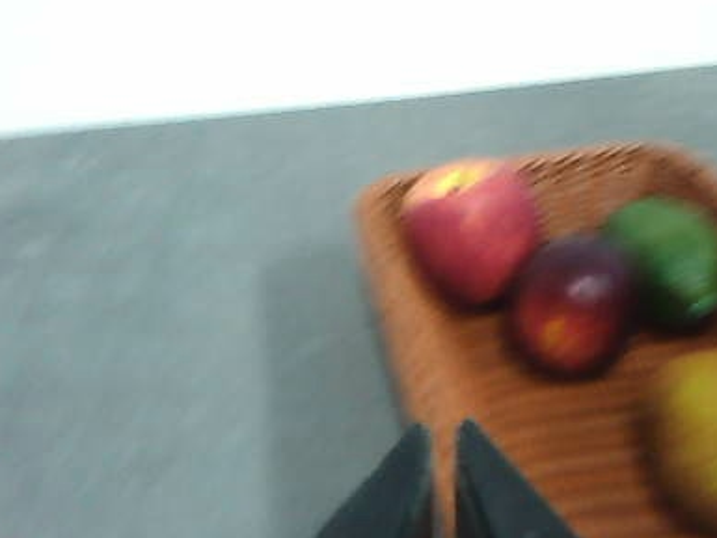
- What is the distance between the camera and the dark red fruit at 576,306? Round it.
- roughly 14 in
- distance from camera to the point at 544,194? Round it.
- roughly 18 in
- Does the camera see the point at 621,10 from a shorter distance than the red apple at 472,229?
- nope
